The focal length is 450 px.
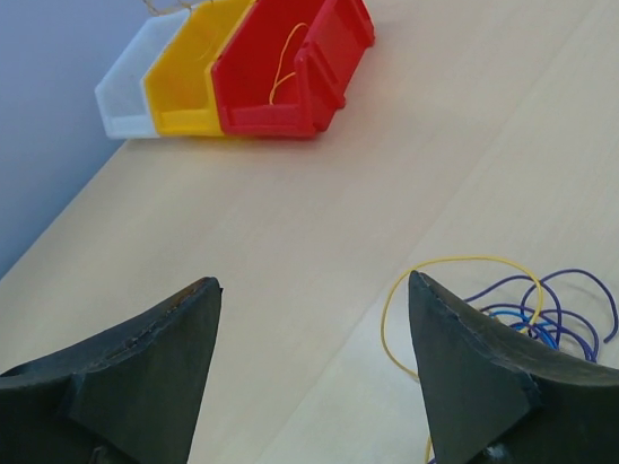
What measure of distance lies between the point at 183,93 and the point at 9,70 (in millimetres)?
236

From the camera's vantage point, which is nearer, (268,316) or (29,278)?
(268,316)

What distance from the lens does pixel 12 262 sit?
26.92 inches

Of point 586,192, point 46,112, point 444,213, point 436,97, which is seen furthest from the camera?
point 46,112

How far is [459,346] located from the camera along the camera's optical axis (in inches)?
3.59

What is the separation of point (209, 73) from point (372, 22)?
0.598ft

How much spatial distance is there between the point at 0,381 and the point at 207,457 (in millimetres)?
285

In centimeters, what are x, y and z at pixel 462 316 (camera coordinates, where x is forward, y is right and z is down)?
(10.1, 3.5, 1.9)

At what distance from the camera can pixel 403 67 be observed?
43.3cm

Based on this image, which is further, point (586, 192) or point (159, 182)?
point (159, 182)

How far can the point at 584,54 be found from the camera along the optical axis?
333 mm

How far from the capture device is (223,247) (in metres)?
0.425

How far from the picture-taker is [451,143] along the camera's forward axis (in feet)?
1.157

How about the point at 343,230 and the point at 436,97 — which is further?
the point at 436,97

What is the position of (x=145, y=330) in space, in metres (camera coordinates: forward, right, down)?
(0.098, -0.035, 0.021)

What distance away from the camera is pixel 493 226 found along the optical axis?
297mm

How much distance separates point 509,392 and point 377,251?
270 mm

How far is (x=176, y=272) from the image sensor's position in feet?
1.442

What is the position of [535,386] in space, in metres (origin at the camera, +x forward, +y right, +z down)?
(0.058, 0.030, 0.021)

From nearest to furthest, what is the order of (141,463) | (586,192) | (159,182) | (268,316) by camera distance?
1. (141,463)
2. (586,192)
3. (268,316)
4. (159,182)

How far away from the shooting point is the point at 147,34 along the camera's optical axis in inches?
25.04

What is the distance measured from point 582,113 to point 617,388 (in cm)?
32.9

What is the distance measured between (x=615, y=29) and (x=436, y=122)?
0.150 metres
